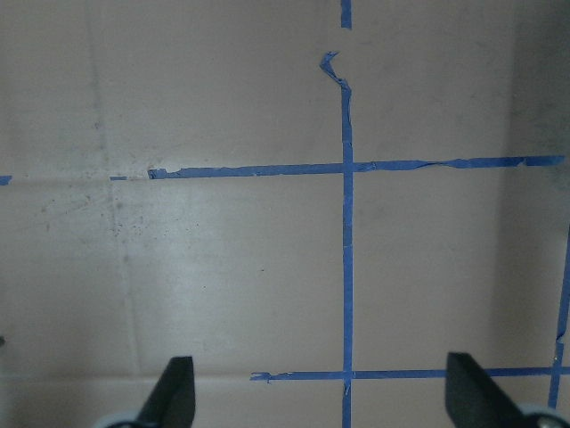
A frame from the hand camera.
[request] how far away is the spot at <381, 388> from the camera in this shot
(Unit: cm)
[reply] Approx. 48cm.
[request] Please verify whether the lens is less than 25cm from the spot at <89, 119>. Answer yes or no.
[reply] No.
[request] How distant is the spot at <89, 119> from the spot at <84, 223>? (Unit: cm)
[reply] Approx. 11cm.
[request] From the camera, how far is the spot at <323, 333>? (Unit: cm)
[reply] Approx. 47cm.
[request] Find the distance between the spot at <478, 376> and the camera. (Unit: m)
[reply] Approx. 0.13m.
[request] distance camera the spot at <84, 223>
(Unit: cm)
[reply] Approx. 45cm.
